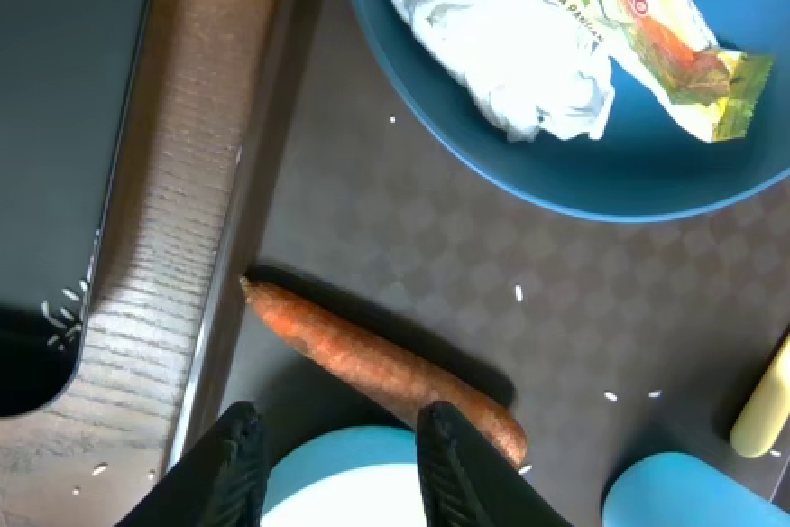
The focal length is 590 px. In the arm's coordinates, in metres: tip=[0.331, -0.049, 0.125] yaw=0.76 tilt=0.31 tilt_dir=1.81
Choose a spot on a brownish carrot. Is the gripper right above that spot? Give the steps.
Brownish carrot: pixel (394, 376)
Where the gripper would land: (278, 249)
Gap right in the image ≈ 0.041 m
Gap up in the image ≈ -0.046 m
Image right, in the arm's axes = (cos(yaw), sin(yaw)) = (cos(0.76), sin(0.76)) = (0.725, 0.689)
Image up, in the arm's axes = (-sin(yaw), cos(yaw)) = (-0.689, 0.725)
Move = gap right × image right + gap up × image up = 0.041 × (0.725, 0.689) + (-0.046) × (-0.689, 0.725) = (0.061, -0.005) m
Target = tip + move = (0.331, -0.049) + (0.061, -0.005) = (0.392, -0.054) m
Length of the move = √(0.061² + (-0.005)²) = 0.061 m
Lined up (within 0.02 m)? 0.061 ≥ 0.02, so no
